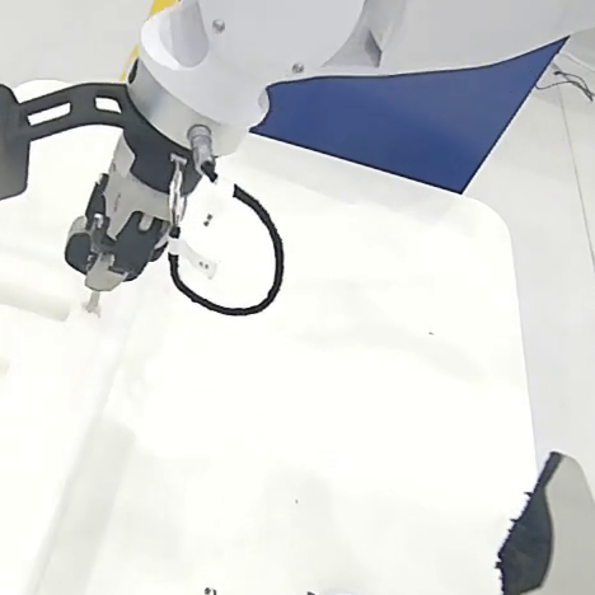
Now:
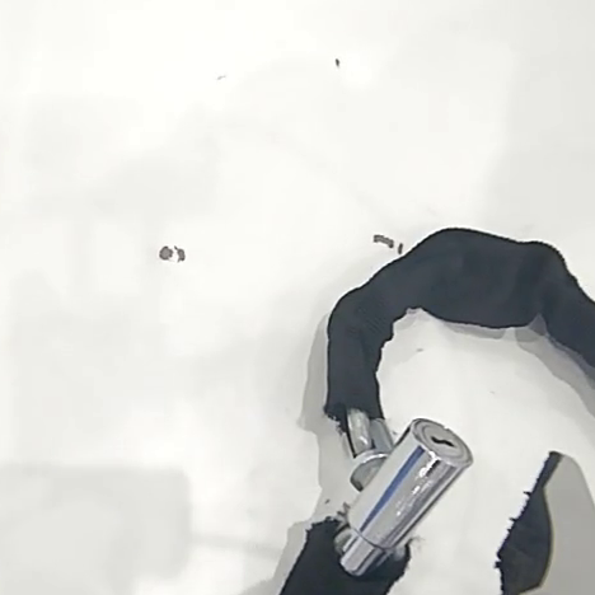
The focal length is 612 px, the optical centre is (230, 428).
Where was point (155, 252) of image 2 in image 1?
[202, 589]
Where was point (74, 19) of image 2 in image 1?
[175, 465]
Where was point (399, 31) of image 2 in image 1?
[328, 487]
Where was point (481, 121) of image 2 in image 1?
[363, 537]
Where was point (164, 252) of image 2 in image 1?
[206, 590]
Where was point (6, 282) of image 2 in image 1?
out of view
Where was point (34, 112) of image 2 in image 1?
[152, 511]
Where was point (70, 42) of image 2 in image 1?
[172, 477]
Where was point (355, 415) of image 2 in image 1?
out of view
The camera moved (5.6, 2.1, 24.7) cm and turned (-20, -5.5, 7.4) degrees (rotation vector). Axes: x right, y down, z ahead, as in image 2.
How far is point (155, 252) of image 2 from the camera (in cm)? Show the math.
In image 1: (202, 589)
Lens distortion: small
Without the rotation = (202, 589) rotated by (20, 5.5, -7.4) degrees = (268, 371)
Shift in y = 371 - 252 = 119 px
Pixels from centre = 371 - 428 = -57 px
Depth = (focal length × move down - pixels from centre × move ahead) / shift = (612 × 2.1 - (-57) × 24.7) / 119 = (1285.2 - (-1407.9)) / 119 = 2693.1 / 119 = 22.6 cm
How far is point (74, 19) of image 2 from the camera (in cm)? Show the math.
In image 1: (175, 465)
Lens distortion: too large to triangulate
Depth ≈ 23.2 cm
